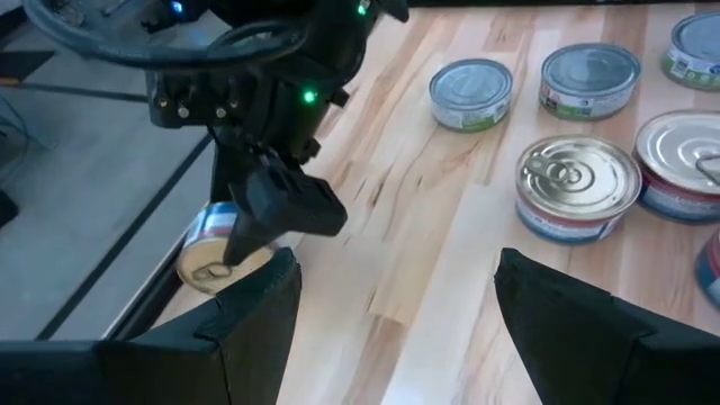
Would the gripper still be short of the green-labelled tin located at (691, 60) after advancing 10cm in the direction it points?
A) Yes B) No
A)
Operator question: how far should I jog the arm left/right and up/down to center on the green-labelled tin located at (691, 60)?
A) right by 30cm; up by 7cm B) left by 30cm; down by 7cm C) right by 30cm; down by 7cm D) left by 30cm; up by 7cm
A)
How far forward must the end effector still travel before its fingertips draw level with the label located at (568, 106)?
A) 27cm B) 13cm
A)
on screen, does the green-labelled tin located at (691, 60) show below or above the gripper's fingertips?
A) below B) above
B)
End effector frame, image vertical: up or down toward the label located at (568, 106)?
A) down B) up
B)
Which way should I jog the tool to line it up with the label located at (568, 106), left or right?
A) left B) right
B)
